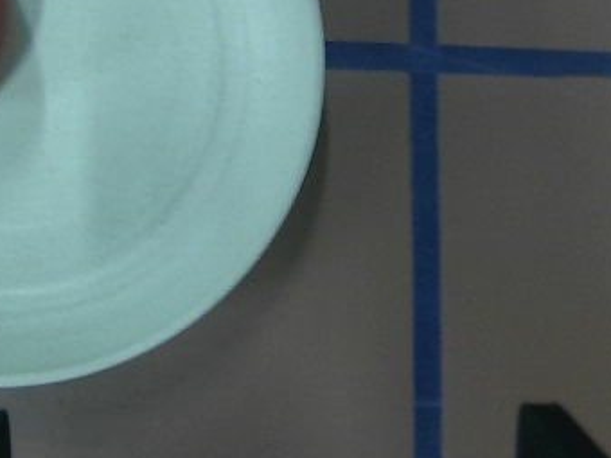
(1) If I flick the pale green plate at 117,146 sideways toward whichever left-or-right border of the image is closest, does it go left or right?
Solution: left
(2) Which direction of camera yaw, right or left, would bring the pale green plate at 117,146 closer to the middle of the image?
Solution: left
